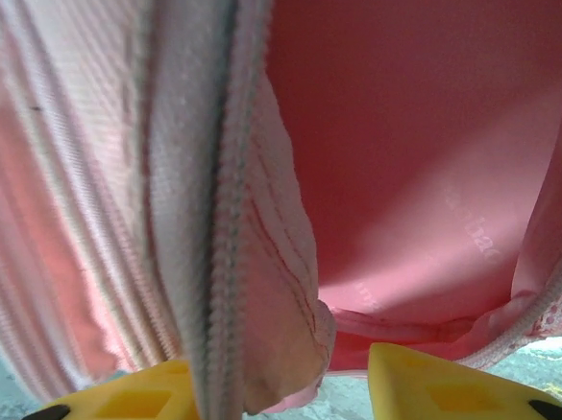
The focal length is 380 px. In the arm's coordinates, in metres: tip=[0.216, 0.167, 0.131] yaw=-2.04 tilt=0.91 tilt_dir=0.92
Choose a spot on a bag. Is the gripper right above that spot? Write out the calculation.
Bag: pixel (433, 123)
Where the gripper would land: (491, 258)
Gap right in the image ≈ -0.016 m
Gap up in the image ≈ 0.055 m
Image right, in the arm's axes = (cos(yaw), sin(yaw)) = (cos(-2.04), sin(-2.04)) = (-0.452, -0.892)
Image up, in the arm's axes = (-sin(yaw), cos(yaw)) = (0.892, -0.452)
Move = gap right × image right + gap up × image up = -0.016 × (-0.452, -0.892) + 0.055 × (0.892, -0.452) = (0.056, -0.011) m
Goal = tip + move = (0.216, 0.167) + (0.056, -0.011) = (0.272, 0.156) m
Distance to move = √(0.056² + (-0.011)²) = 0.057 m
Lined up (within 0.02 m)? 0.057 ≥ 0.02, so no
